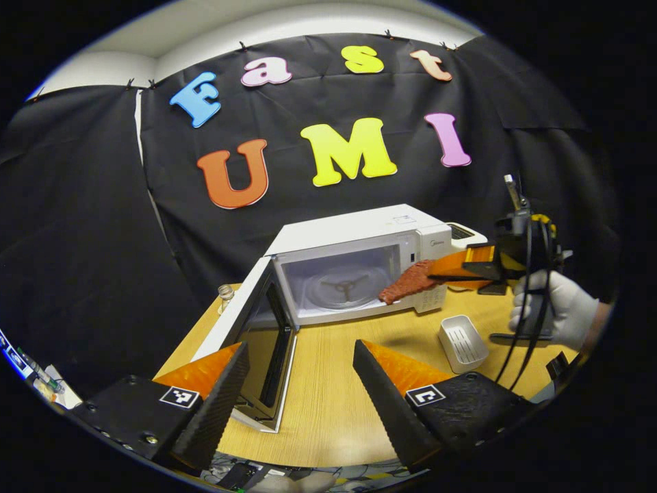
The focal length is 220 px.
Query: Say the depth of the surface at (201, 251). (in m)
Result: 0.841 m
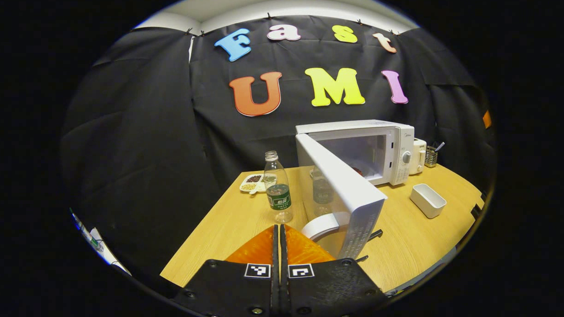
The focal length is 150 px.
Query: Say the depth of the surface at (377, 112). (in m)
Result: 0.752 m
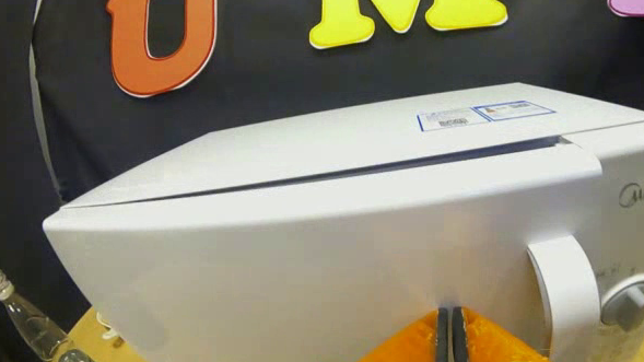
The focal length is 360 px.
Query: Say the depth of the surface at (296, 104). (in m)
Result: 0.593 m
